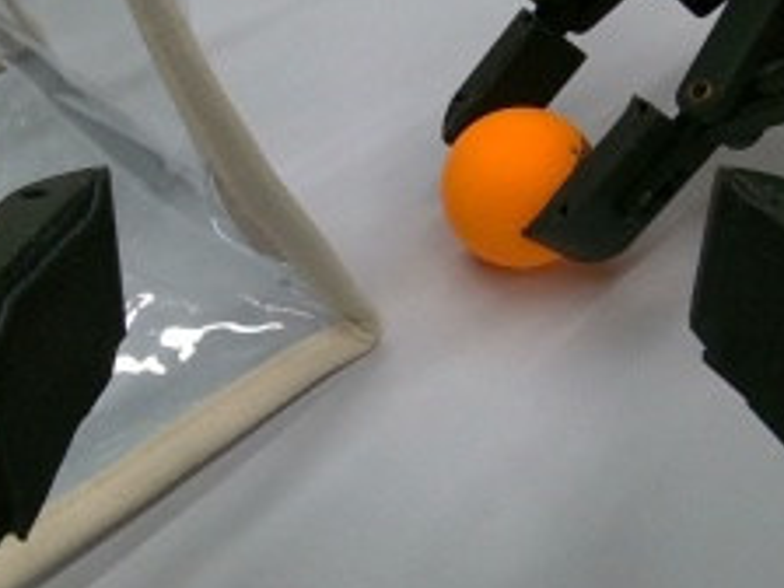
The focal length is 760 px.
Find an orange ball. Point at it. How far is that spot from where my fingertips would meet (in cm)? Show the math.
Where the fingertips would meet: pixel (425, 253), depth ≈ 11.2 cm
Orange ball: pixel (512, 155), depth ≈ 17.6 cm
Forward = object depth - fingertip depth = 17.6 - 11.2 = 6.4 cm
Right of the fingertips ≈ 2.6 cm
Down from the fingertips ≈ -1.9 cm
Total distance = sqrt(forward^2 + right^2 + down^2) = sqrt(6.4^2 + 2.6^2 + (-1.9)^2) = 7.2 cm
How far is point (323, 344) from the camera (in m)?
0.185
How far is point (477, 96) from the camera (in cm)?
20.3
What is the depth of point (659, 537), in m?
0.142
